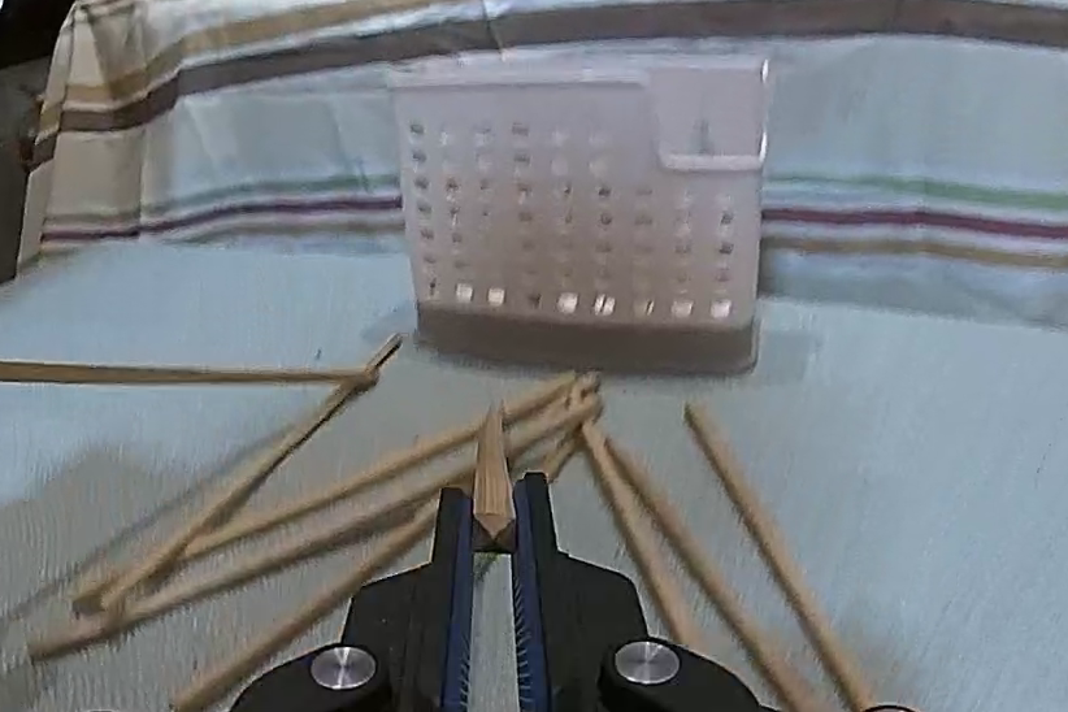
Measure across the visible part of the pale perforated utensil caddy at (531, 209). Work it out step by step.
True size ≈ 17.8 cm
Edges: (404, 206), (760, 215)
Size in the image = sqrt((760 - 404)^2 + (215 - 206)^2) = 356 px
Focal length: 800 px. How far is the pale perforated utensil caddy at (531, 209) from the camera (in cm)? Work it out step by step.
Distance = focal length * true size / size in the image = 800 * 17.8 / 356 = 40.0 cm
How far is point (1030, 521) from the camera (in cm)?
24.1
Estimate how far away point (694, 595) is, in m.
0.24
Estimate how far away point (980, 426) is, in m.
0.30
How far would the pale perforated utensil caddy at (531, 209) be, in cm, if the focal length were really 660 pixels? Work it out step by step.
Distance = focal length * true size / size in the image = 660 * 17.8 / 356 = 33.0 cm
